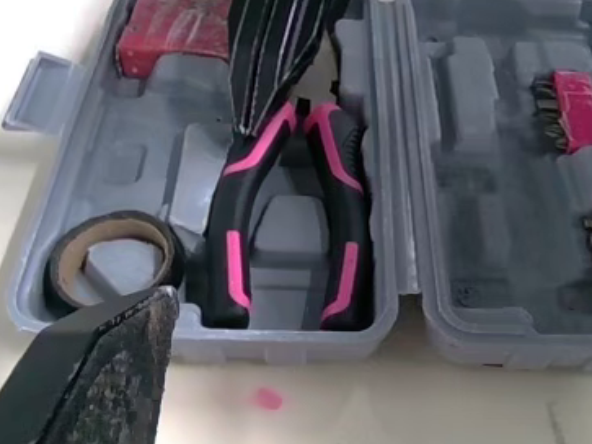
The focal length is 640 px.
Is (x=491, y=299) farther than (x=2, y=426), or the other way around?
(x=491, y=299)

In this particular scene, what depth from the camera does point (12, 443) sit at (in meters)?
0.062

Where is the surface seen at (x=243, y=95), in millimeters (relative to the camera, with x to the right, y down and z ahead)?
(-18, -44, 228)

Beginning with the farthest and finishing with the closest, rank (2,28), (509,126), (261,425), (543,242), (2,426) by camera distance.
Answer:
1. (2,28)
2. (509,126)
3. (543,242)
4. (261,425)
5. (2,426)

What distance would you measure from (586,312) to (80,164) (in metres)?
0.184

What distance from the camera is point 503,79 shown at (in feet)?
0.904

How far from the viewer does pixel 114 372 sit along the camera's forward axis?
78 mm

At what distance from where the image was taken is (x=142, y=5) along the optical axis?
29.2 centimetres

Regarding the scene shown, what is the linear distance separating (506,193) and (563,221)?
0.89 inches

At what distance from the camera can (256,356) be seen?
0.199 m

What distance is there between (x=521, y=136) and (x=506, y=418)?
0.116 meters

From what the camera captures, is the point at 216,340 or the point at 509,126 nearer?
the point at 216,340

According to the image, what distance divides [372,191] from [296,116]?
1.77 inches

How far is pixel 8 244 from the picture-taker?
9.01 inches

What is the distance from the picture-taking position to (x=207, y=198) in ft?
0.761

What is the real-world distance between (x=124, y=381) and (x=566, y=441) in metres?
0.153

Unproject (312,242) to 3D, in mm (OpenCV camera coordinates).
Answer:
(6, 7, 223)

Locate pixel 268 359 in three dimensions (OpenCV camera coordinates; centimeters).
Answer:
(-0.8, 4.2, 19.9)

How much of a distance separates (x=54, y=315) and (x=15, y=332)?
0.016 m

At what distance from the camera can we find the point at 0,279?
0.220 meters

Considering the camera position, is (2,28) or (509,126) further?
(2,28)

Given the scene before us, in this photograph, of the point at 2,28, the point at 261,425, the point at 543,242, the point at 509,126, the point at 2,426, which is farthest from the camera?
the point at 2,28

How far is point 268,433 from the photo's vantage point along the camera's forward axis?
0.188 meters
